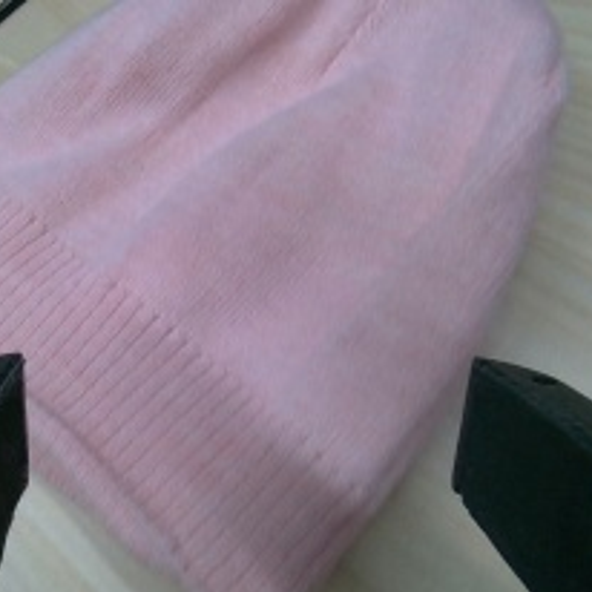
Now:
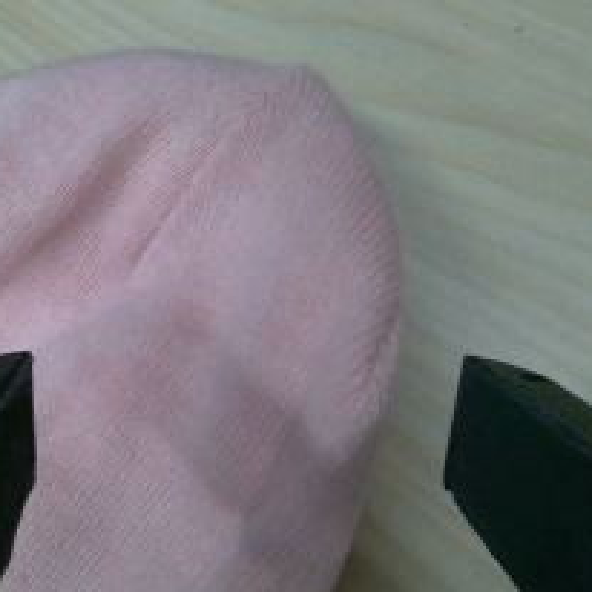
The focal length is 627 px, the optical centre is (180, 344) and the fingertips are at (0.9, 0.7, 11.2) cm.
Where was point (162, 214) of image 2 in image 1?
[351, 30]
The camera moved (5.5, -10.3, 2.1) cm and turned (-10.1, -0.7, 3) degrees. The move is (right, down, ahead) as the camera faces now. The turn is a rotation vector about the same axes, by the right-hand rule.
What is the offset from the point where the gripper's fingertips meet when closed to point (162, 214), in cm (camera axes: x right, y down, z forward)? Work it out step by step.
Match in image 1: (351, 30)
Lens distortion: small
Corrected for the turn = (351, 30) rotated by (10.1, 0.7, -3) degrees = (358, -135)
Parallax in y = -135 - 214 = -349 px
Pixels from centre = -135 - 344 = -479 px
Depth = (focal length * move down - pixels from centre * move ahead) / parallax = (627 * (-10.3) - (-479) * 2.1) / (-349) = (-6458.1 - (-1005.9)) / (-349) = -5452.2 / (-349) = 15.6 cm
Right of the camera = (x - centre x) * depth / focal length = (162 - 180) * 15.6 / 627 = -0.4 cm
Down from the camera = (y - centre y) * depth / focal length = (214 - 344) * 15.6 / 627 = -3.2 cm
Offset = (right, down, depth) - fingertips = (-0.4, -3.2, 15.6) - (0.9, 0.7, 11.2) = (-1.3, -3.9, 4.4) cm
Would closing now pinch that exact spot? no
